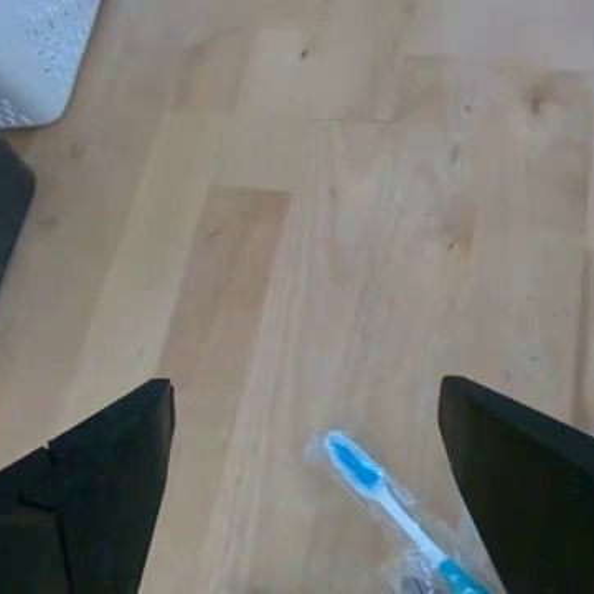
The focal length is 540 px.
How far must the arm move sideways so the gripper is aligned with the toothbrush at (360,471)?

Right: 3.3 cm.

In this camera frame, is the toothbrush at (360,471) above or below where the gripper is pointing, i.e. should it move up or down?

Down.

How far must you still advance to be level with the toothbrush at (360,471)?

Approximately 8.5 cm.

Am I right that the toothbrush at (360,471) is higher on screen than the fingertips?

No.

